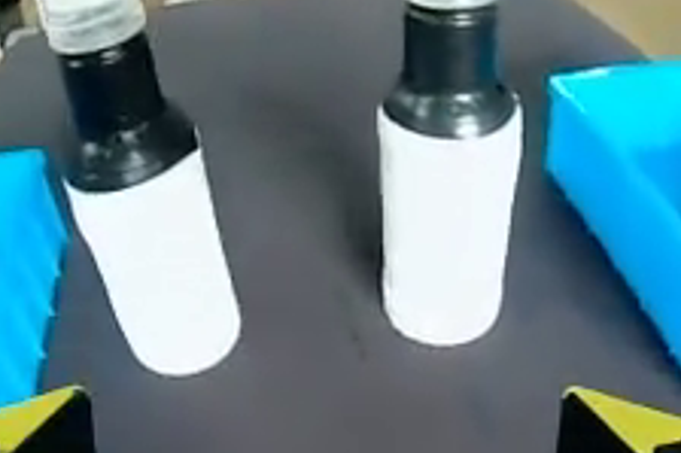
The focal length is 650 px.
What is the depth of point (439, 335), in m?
0.32
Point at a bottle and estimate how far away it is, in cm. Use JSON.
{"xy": [445, 120], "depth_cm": 25.7}
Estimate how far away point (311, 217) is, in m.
0.42
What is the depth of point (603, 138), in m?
0.36
